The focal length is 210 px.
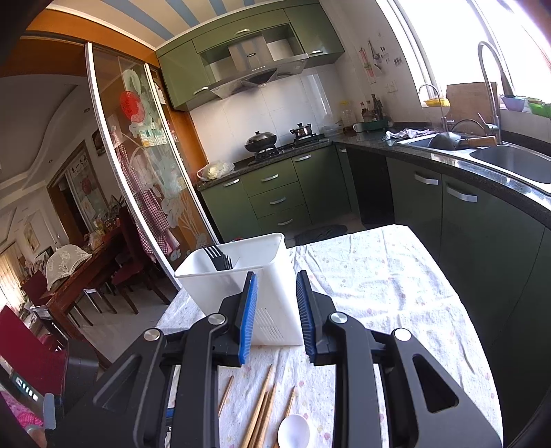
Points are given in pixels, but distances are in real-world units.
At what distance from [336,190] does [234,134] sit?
4.117ft

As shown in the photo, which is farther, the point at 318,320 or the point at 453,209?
the point at 453,209

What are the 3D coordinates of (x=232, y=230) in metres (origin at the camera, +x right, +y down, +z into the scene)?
(-0.400, 0.022, 2.043)

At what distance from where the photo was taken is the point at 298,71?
180.5cm

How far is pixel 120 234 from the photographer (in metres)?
1.822

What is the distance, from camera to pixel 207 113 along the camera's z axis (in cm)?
205.8

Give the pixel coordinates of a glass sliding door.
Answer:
[144,172]

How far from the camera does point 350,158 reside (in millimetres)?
1431

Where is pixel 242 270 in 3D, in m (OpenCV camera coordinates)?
(-0.031, 0.043, 0.212)

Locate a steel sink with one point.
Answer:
(509, 162)

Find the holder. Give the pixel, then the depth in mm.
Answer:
(272,303), 231 mm

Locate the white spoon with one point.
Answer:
(292, 430)

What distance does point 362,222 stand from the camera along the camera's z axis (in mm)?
1690

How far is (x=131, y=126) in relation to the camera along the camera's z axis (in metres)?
1.072

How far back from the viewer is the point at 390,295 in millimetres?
290

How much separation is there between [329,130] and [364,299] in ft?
7.083

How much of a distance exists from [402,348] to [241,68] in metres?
2.225

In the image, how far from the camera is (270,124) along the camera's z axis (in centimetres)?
212.5

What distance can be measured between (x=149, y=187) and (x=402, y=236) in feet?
4.498

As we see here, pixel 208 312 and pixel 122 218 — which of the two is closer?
pixel 208 312

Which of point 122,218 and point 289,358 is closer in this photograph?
point 289,358
